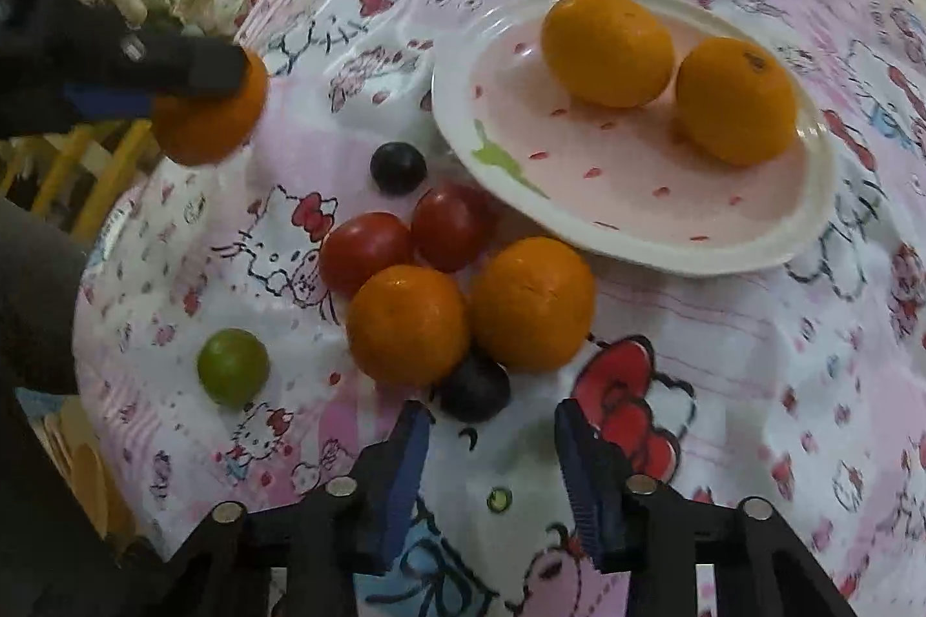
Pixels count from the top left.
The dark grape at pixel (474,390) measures 24mm across.
